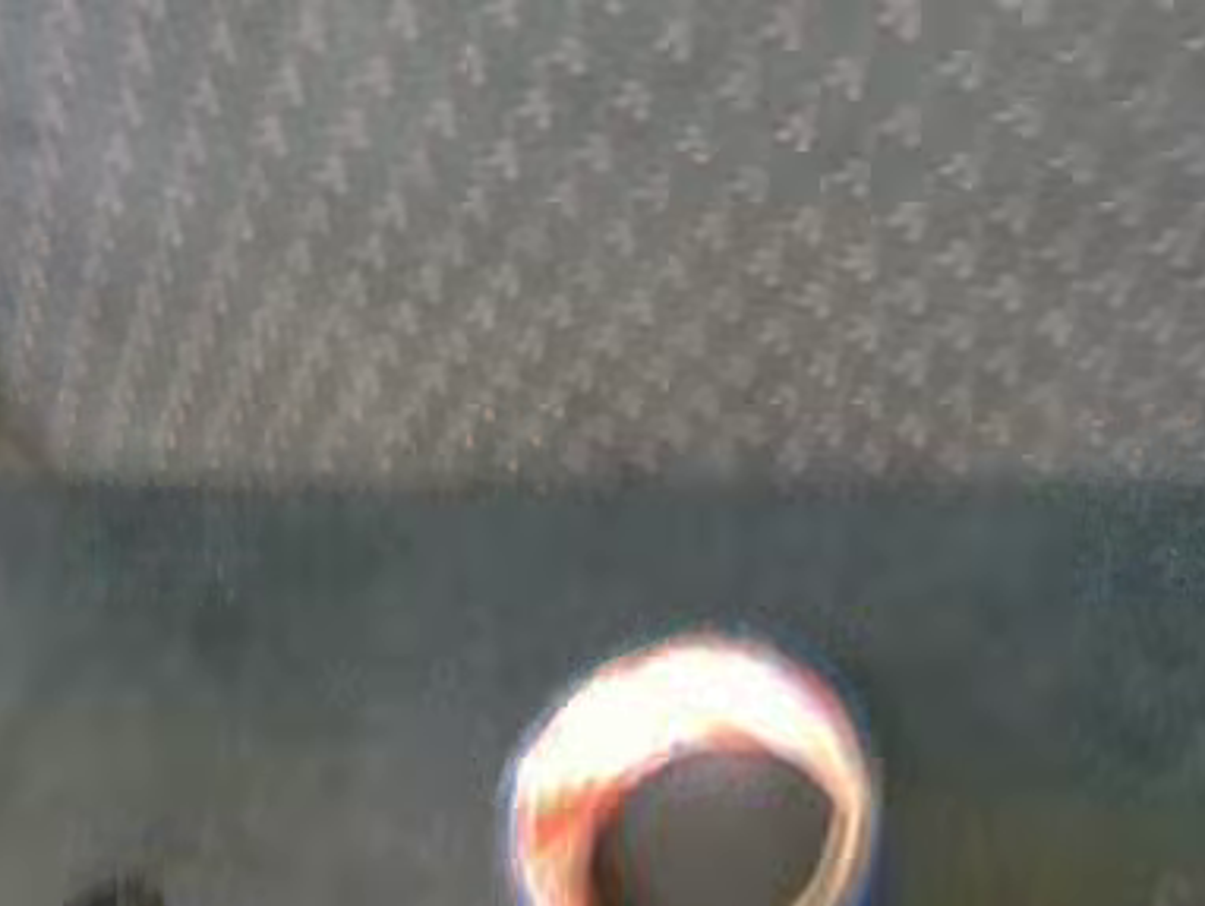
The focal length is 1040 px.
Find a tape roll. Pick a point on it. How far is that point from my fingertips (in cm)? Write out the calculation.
Where the fingertips would meet: at (666, 896), depth ≈ 9.9 cm
Tape roll: at (708, 692), depth ≈ 28.3 cm
Forward = object depth - fingertip depth = 28.3 - 9.9 = 18.4 cm
Right of the fingertips ≈ 1.2 cm
Down from the fingertips ≈ 0.1 cm
Distance = √(forward² + right² + down²) = √(18.4² + 1.2² + 0.1²) = 18.4 cm
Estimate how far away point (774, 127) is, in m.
0.247
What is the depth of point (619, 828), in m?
0.303
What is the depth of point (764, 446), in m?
0.340
